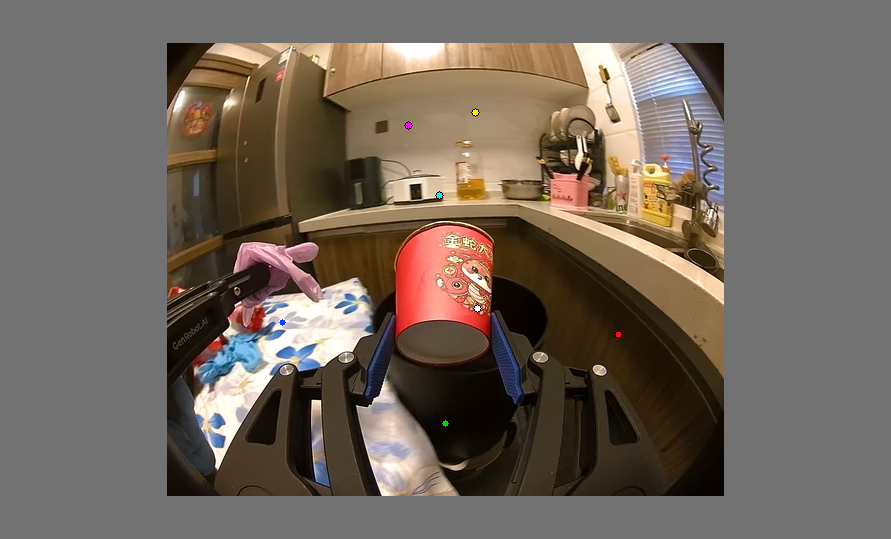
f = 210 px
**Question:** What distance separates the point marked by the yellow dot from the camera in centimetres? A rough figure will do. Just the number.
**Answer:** 110

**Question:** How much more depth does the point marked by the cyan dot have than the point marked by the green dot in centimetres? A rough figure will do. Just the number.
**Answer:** 86

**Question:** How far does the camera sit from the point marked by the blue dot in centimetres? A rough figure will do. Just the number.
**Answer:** 34

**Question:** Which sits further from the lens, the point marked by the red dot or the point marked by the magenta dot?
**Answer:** point marked by the magenta dot

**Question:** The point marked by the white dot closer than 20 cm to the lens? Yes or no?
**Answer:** yes

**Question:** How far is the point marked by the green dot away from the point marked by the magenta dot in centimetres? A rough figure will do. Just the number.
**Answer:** 147

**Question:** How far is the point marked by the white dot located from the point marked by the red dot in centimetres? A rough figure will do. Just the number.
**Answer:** 30

